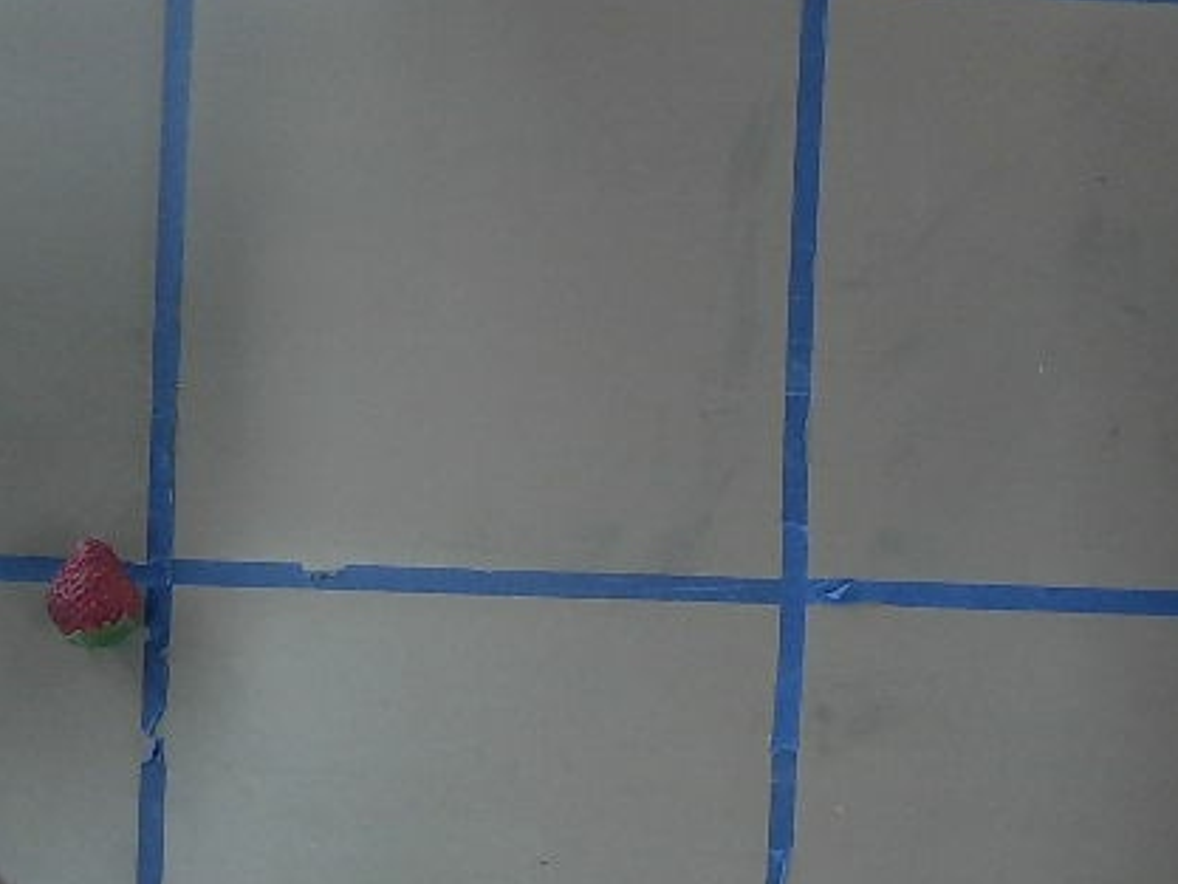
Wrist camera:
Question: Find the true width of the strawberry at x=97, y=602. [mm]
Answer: 34 millimeters

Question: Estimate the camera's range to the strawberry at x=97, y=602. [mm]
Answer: 480 millimeters

